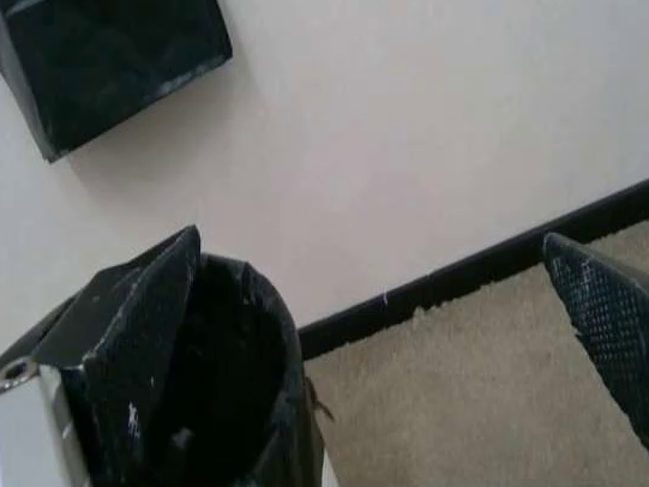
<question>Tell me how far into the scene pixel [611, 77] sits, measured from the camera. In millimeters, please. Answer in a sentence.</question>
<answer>Pixel [611, 77] sits 529 mm from the camera.</answer>
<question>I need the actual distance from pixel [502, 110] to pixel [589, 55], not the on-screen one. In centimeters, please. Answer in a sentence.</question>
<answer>The distance of pixel [502, 110] from pixel [589, 55] is about 12.3 cm.</answer>
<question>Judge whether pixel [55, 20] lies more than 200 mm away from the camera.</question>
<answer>yes</answer>
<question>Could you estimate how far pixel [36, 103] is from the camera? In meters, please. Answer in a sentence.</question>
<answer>The camera sees pixel [36, 103] at a depth of 0.439 m.</answer>
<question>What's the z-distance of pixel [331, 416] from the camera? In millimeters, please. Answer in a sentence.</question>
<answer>Pixel [331, 416] is at a depth of 606 mm.</answer>
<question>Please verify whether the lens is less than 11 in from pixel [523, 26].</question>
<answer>no</answer>
